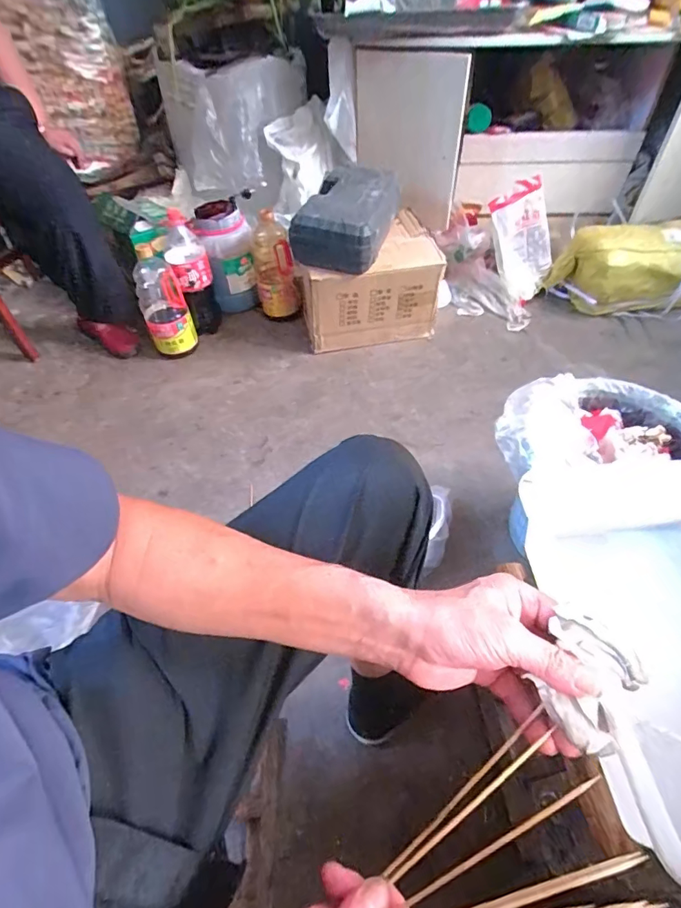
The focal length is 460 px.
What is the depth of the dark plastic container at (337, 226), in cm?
106.4
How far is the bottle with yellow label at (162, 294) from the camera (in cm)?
111.9
